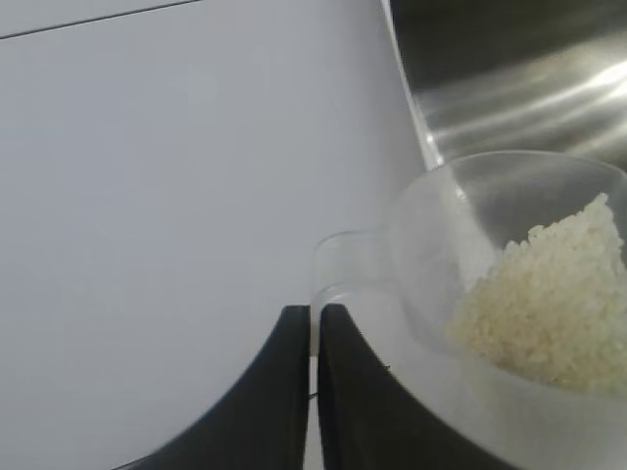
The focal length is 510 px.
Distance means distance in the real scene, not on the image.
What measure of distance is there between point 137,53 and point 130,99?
0.122ft

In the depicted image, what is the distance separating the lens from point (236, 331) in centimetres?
41.5

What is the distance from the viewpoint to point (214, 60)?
42.5 centimetres

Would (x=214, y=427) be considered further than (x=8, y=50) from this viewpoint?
No

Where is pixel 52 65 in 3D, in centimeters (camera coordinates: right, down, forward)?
(-20.1, -11.9, 38.4)

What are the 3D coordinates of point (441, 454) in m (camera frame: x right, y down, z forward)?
(0.015, 0.029, 0.063)

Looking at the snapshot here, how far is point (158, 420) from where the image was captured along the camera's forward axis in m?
0.392

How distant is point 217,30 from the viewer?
0.425 m

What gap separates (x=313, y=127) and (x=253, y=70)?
0.070 m

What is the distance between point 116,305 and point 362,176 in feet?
0.755

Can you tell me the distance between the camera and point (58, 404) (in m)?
0.373

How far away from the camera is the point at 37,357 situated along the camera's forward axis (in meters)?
0.371

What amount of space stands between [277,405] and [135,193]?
355 millimetres

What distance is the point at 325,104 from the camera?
1.477 ft

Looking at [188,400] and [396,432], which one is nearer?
[396,432]

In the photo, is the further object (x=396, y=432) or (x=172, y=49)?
(x=172, y=49)

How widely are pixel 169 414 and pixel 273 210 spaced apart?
0.181m

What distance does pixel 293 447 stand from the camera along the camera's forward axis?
0.218 ft

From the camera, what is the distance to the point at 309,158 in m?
0.445

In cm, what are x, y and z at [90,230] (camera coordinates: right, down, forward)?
(-17.3, 0.6, 38.5)

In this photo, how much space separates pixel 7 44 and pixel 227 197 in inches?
7.67
